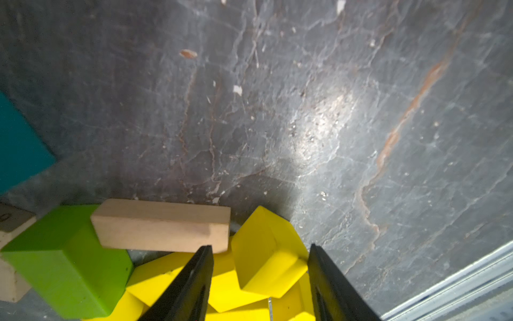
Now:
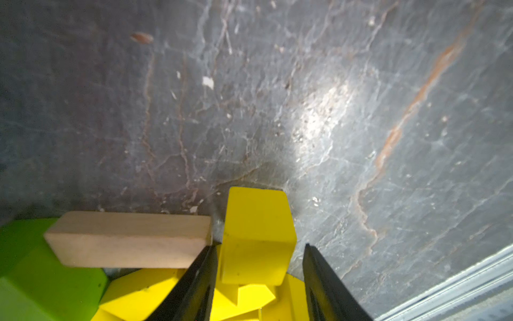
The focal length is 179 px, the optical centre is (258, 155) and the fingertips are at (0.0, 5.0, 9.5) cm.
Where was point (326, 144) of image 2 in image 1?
[334, 143]
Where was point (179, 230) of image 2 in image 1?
[204, 217]
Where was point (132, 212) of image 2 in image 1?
[162, 201]
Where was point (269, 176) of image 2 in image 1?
[283, 172]
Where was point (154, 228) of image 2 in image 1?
[183, 215]
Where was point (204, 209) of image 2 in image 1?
[225, 200]
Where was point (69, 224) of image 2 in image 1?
[111, 209]
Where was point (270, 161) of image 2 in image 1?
[285, 158]
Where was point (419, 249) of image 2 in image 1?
[419, 246]
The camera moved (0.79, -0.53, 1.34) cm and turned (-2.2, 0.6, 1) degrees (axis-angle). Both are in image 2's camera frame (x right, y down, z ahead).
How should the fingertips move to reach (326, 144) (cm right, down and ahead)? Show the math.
Same point in image 1: (334, 143)
Lens distortion: small
Without the rotation = (334, 143) rotated by (2.2, -0.6, -1) degrees = (332, 135)
Disparity in y = 135 − 144 = -9 px, too small to triangulate
Depth by eye ≈ 8.2 cm
Right of the camera = (x − centre x) × depth ÷ focal length = (326 − 258) × 8.2 ÷ 179 = 3.1 cm
Down from the camera = (y − centre y) × depth ÷ focal length = (144 − 155) × 8.2 ÷ 179 = -0.5 cm
From the fingertips = (right, down, depth) − fingertips = (3.1, -0.5, 8.2) − (0.0, 5.0, 9.5) = (3.1, -5.5, -1.3) cm
Between the fingers? no
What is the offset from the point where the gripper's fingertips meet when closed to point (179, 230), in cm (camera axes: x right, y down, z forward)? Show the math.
Same point in image 1: (204, 217)
Lens distortion: small
Without the rotation = (204, 217) rotated by (2.2, -0.6, -1) degrees = (204, 211)
Disparity in x = 204 − 179 = 25 px
Pixels from centre = 204 − 258 = -54 px
Depth = (focal length × move right − pixels from centre × move ahead) ÷ disparity = (179 × 0.79 − (-54) × 1.34) ÷ 25 = (141.41 − (-72.36)) ÷ 25 = 213.77 ÷ 25 = 8.6 cm
Right of the camera ≈ -3.8 cm
Down from the camera ≈ 3.3 cm
From the fingertips = (right, down, depth) − fingertips = (-3.8, 3.3, 8.6) − (0.0, 5.0, 9.5) = (-3.8, -1.7, -0.9) cm
Between the fingers? no
